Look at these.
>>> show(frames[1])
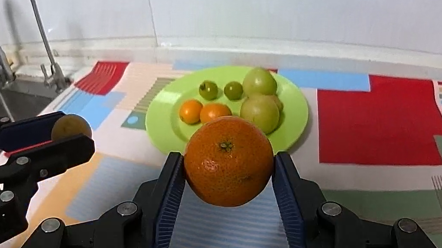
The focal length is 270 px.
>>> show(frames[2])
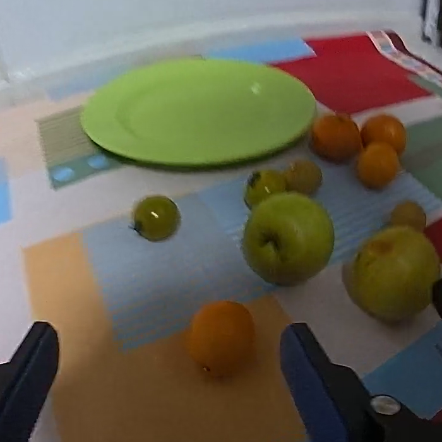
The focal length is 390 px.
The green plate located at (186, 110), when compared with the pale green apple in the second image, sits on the left.
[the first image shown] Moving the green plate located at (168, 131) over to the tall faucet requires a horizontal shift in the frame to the left.
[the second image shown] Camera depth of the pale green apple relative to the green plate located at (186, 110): closer.
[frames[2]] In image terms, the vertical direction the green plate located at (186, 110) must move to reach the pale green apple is down.
